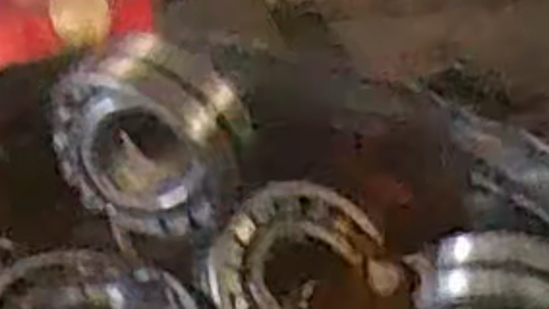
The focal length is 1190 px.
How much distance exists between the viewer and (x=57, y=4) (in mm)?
696

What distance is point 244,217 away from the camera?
0.673 metres

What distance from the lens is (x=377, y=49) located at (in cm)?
120.1

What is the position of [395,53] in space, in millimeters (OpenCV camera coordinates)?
(119, -101, 1200)

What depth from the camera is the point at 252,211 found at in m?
0.677

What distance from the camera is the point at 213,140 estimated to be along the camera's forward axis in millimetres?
626

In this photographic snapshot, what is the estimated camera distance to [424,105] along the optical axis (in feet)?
2.378

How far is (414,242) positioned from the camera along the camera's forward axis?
715 mm

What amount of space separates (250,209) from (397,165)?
10.1cm

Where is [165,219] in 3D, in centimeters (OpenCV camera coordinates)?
(-6.1, 3.6, 66.5)

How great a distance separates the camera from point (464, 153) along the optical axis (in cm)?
71.8

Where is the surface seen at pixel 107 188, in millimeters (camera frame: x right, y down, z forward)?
(-92, 19, 655)

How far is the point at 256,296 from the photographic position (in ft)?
2.151
